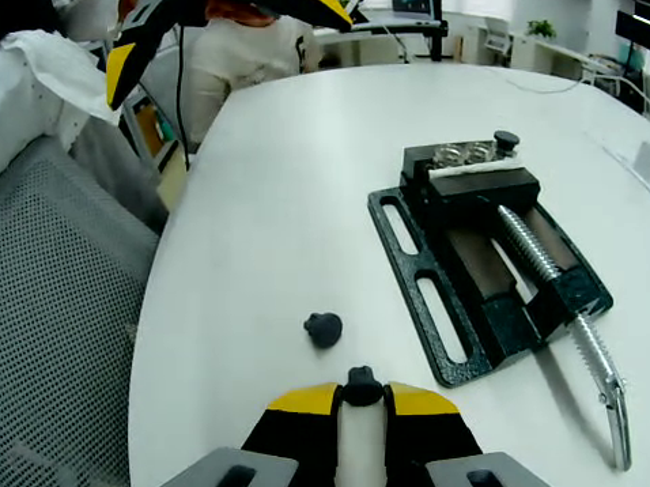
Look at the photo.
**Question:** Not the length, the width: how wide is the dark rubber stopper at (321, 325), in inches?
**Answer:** 0.7 in

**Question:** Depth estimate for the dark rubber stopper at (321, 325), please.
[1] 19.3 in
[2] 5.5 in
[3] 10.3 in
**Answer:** 2

